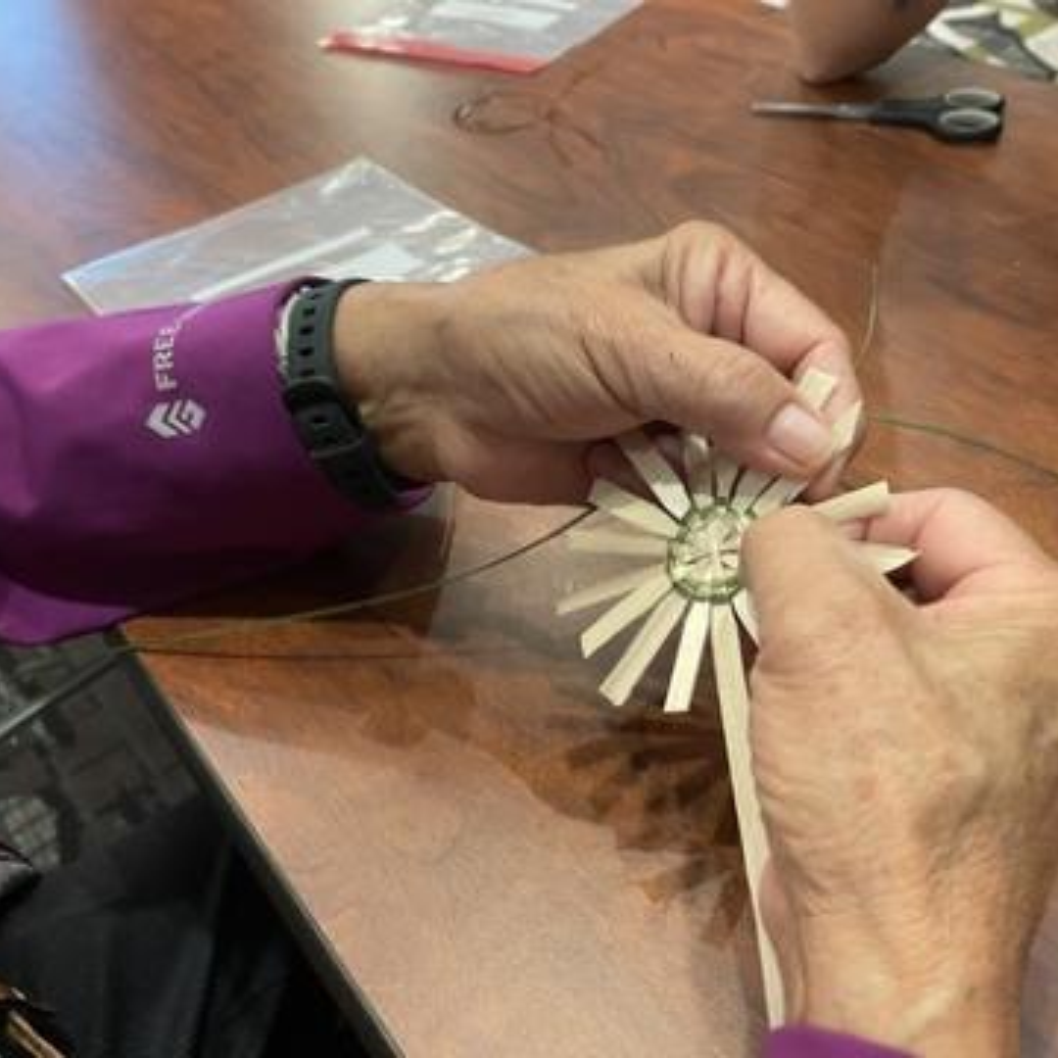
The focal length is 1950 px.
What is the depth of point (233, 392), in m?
0.704
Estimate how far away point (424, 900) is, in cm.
62.4
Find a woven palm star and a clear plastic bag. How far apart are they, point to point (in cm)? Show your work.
Woven palm star: pixel (706, 595), depth: about 65.6 cm
Clear plastic bag: pixel (298, 242), depth: about 89.3 cm
Difference across the image: about 23.2 cm
Depth difference = 89.3 - 65.6 = 23.7 cm
Straight-line distance = sqrt(difference across the image^2 + depth difference^2) = sqrt(23.2^2 + 23.7^2) = 33.2 cm
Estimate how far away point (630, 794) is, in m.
0.647
